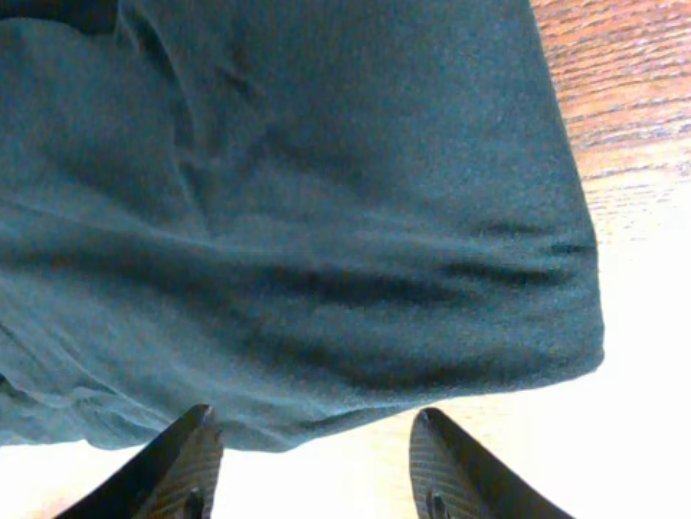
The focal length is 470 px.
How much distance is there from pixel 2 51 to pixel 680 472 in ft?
0.978

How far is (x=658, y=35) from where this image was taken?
0.434 ft

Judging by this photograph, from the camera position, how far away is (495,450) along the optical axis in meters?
0.191

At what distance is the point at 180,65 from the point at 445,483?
151 mm

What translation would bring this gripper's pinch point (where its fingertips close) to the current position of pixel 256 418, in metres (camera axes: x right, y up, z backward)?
(-0.030, -0.031, -0.096)

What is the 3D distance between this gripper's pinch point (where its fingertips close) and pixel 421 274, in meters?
0.077

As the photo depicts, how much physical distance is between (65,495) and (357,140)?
34.3cm

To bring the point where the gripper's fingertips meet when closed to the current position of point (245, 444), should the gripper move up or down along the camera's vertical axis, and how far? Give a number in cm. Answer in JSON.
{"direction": "down", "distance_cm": 4.6}

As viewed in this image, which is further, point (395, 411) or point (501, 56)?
point (395, 411)

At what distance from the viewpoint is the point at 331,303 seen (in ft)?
0.548

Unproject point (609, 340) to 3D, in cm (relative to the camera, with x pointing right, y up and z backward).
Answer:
(8.9, -2.7, -16.3)

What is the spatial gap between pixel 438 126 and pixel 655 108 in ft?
0.200

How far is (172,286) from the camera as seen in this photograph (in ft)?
0.585

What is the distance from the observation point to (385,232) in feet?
0.508

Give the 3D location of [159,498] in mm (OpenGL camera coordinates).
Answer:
(-25, -32, -61)

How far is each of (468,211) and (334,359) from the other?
6.9cm

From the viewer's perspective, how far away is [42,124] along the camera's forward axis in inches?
6.94

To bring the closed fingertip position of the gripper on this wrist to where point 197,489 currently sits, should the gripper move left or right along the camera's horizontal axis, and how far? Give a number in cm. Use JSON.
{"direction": "left", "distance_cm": 2.0}

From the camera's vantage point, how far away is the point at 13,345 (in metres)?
0.212

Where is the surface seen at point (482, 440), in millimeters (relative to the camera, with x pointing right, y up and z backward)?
(55, -73, -192)

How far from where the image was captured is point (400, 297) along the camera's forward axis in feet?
0.528

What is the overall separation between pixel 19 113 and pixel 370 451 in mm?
207

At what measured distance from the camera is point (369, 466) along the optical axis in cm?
21.6

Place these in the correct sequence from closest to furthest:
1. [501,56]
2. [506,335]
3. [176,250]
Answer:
1. [501,56]
2. [506,335]
3. [176,250]

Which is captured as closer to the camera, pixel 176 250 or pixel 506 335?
pixel 506 335

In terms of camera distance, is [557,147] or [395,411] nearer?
[557,147]

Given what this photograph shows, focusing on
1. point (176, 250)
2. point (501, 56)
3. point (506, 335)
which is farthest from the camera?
point (176, 250)
